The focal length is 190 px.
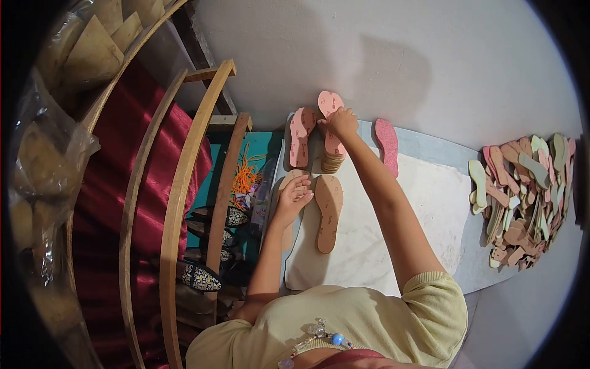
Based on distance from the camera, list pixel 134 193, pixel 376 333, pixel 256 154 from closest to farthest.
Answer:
1. pixel 376 333
2. pixel 134 193
3. pixel 256 154

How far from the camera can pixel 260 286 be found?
14.29 inches

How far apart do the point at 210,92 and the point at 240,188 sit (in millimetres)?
442

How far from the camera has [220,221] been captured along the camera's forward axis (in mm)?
522

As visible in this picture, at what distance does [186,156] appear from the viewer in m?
0.32

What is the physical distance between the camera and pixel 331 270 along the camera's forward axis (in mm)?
522

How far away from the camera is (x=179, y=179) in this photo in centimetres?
30.7

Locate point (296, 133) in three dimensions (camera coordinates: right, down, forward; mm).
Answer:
(-9, -167, 629)

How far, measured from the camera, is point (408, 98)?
528mm

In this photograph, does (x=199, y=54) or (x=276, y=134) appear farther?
(x=276, y=134)

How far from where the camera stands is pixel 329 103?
0.56m

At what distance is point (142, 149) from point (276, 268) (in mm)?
440

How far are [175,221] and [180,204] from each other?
1.31 inches

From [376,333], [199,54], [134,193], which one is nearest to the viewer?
[376,333]

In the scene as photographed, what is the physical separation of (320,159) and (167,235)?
0.50 metres

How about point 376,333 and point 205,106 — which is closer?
point 376,333

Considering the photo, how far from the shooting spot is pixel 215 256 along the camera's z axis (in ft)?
1.62

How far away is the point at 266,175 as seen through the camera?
72.1cm

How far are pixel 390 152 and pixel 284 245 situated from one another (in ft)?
1.56

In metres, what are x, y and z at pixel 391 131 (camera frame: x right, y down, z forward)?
(0.353, -0.196, 0.648)

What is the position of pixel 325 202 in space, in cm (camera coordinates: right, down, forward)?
(7.5, 5.8, 55.4)

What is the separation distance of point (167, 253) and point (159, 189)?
370 mm
